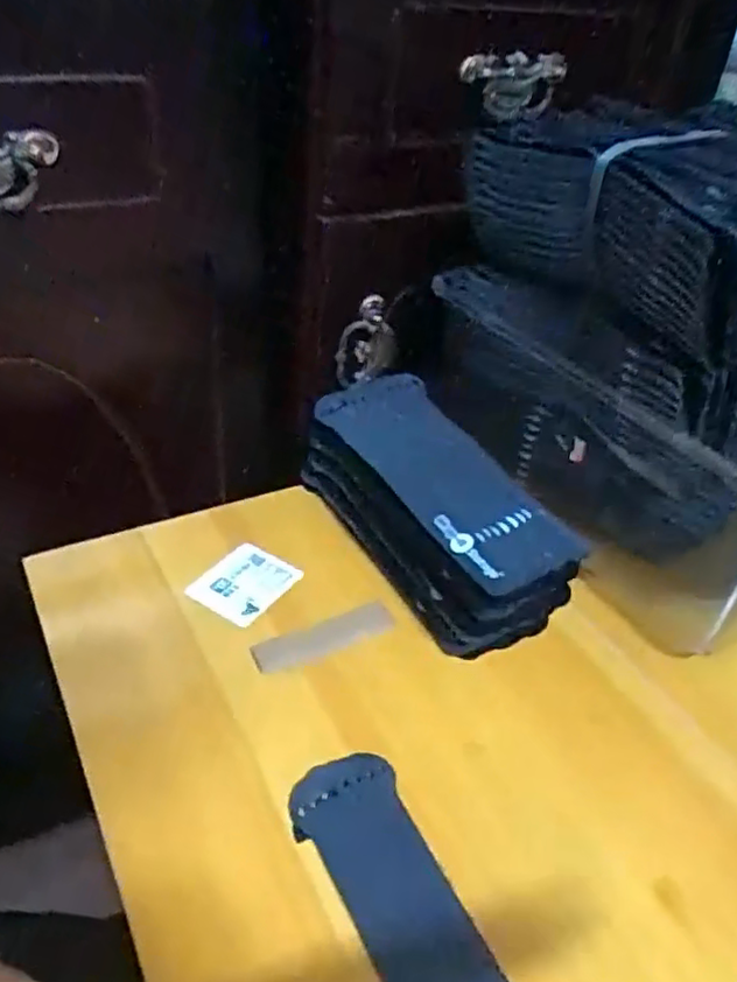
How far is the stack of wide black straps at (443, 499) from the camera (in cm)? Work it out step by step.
Opposite edges: (317, 403), (545, 627)
Real span ≈ 21.3 cm
Apparent span = √((545 − 317)² + (627 − 403)²) = 320 px
Focal length ≈ 750 px
Depth = focal length × real span ÷ apparent span = 750 × 21.3 ÷ 320 = 49.9 cm
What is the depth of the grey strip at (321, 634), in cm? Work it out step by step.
Opposite edges: (254, 663), (389, 613)
Real span ≈ 8.6 cm
Apparent span = √((389 − 254)² + (663 − 613)²) = 144 px
Depth = focal length × real span ÷ apparent span = 750 × 8.6 ÷ 144 = 44.8 cm
